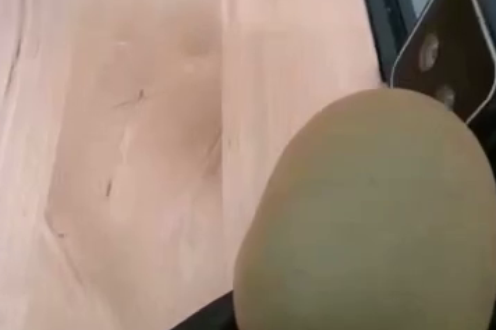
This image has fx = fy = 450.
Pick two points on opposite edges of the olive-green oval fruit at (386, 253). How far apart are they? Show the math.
Physical span: about 4.6 cm
Endpoints: (260, 204), (495, 295)
Apparent span = sqrt((495 - 260)^2 + (295 - 204)^2) = 252 px
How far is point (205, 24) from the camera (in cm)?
16.0
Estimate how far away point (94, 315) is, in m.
0.11
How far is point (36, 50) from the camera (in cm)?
14.1
